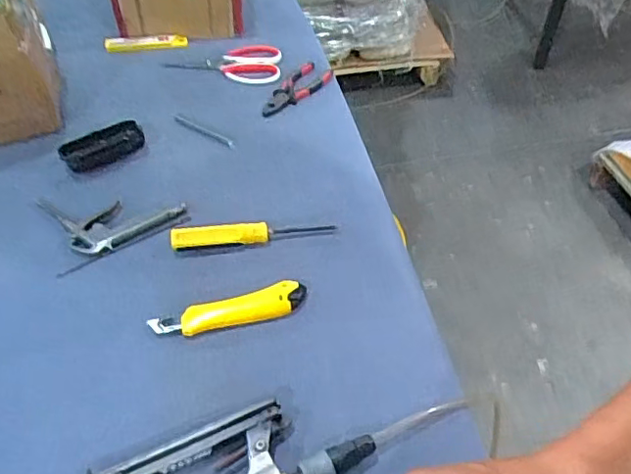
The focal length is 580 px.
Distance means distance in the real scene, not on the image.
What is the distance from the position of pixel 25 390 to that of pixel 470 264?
1.25 meters

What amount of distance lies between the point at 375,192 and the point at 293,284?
218 mm

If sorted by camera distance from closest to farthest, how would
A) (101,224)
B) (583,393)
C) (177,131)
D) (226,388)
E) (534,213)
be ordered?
(226,388) < (101,224) < (177,131) < (583,393) < (534,213)

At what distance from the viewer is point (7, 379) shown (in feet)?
1.94

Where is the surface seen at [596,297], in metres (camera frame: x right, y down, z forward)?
(0.746, 0.160, 1.529)

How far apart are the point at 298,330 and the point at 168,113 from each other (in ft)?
1.39

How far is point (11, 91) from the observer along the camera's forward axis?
0.77 metres

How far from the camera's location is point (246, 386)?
0.57 meters

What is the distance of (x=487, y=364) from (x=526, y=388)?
10.2cm

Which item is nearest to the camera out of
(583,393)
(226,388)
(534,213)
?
(226,388)

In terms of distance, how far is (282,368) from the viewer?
1.901ft

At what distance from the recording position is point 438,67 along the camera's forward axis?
2.14 meters

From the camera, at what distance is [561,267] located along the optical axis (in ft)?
5.25

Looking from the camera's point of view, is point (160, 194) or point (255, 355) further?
point (160, 194)

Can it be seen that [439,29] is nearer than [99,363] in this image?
No

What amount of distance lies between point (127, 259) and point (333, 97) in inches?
16.94

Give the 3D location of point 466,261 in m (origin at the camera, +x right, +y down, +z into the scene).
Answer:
(0.424, 0.070, 1.612)

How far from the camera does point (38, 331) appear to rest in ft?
2.06

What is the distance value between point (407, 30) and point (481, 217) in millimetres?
763

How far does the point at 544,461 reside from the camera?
0.31 metres

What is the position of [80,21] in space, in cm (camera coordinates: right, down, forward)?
(-40.0, -36.8, 98.2)

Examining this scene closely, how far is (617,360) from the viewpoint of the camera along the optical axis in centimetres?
140.0

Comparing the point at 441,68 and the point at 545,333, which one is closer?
the point at 545,333
